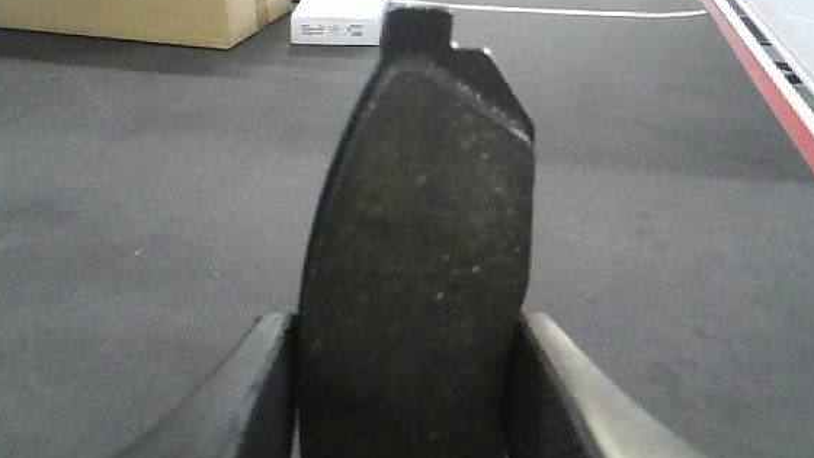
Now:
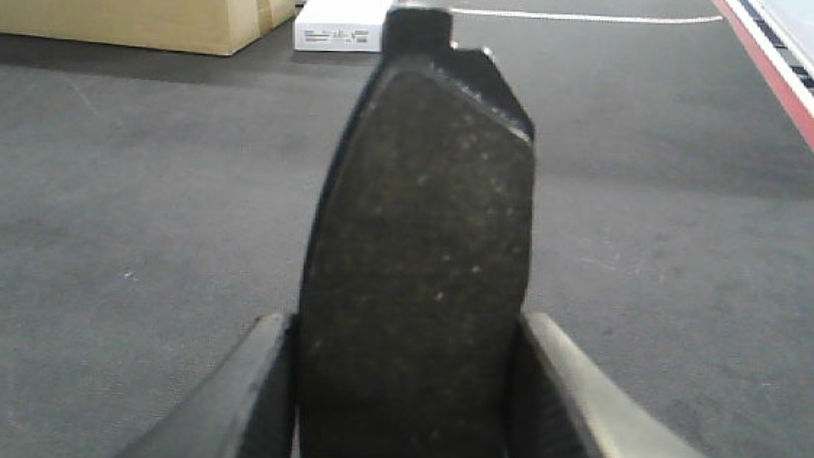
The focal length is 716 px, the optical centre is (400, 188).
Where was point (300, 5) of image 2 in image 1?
[296, 0]
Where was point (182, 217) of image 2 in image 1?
[188, 200]
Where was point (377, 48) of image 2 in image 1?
[373, 44]
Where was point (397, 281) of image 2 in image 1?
moved
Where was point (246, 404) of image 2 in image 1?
on the gripper
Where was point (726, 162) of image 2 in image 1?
[707, 147]
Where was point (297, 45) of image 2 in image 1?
[293, 39]
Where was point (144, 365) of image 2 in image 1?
[157, 333]
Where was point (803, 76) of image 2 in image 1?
[786, 72]
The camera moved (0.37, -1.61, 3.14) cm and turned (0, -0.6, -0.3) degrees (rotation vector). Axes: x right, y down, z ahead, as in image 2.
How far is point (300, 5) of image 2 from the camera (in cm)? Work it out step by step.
In image 1: (296, 0)
Lens distortion: small
Without the rotation = (296, 0) rotated by (0, 0.6, 0.3) degrees = (305, 0)
Shift in x = 305 - 300 = 5 px, too small to triangulate
Depth by eye: about 131.5 cm
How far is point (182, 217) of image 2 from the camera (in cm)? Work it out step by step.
In image 1: (188, 200)
Lens distortion: small
Without the rotation = (188, 200) rotated by (0, 0.6, 0.3) degrees = (196, 199)
Shift in y = 199 - 217 = -18 px
Pixels from centre = 199 - 188 = 11 px
Depth = (focal length * move down - pixels from centre * move ahead) / shift = (716 * (-1.61) - 11 * 3.14) / (-18) = (-1152.76 - 34.54) / (-18) = -1187.3 / (-18) = 66.0 cm
